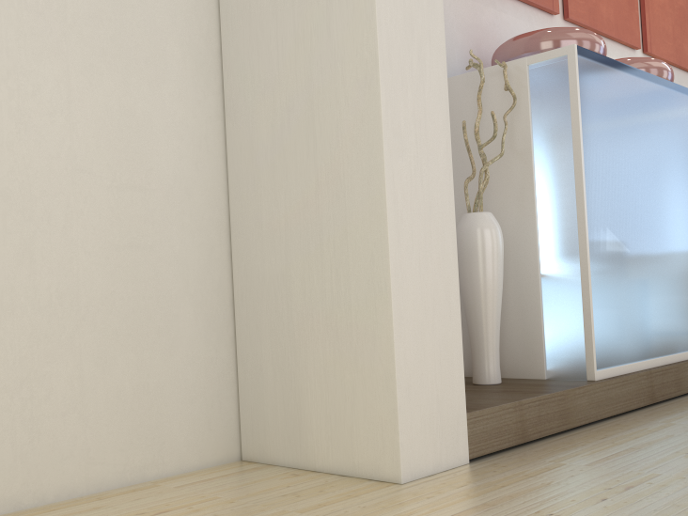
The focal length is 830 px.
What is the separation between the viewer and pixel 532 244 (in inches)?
143

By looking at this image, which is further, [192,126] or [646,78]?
[646,78]

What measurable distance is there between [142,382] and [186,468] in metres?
0.34

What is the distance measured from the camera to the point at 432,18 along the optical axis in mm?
2722

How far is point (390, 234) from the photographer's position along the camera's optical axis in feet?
8.14

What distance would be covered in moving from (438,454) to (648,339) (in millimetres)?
1719

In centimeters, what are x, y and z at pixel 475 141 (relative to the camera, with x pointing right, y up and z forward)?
(60, 53, 384)

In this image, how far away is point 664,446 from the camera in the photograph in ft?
9.32

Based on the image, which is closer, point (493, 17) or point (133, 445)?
point (133, 445)

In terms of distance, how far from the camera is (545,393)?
313cm

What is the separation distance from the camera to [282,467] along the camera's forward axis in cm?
276

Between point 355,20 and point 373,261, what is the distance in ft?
2.42

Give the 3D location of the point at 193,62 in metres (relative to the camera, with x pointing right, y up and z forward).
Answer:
(-0.53, 0.68, 2.90)

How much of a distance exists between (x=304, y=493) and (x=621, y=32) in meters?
4.19

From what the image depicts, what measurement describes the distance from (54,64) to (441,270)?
4.42ft

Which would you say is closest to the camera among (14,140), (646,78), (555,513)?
(555,513)

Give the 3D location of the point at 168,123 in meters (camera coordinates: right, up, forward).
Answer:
(-0.59, 0.45, 2.80)

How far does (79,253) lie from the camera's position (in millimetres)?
2514

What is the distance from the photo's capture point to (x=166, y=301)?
2.74 m

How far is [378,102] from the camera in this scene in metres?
2.50

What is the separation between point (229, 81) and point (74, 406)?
1.25 meters

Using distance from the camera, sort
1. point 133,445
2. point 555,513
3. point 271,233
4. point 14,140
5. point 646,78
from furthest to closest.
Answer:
point 646,78
point 271,233
point 133,445
point 14,140
point 555,513

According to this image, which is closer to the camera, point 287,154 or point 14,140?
point 14,140
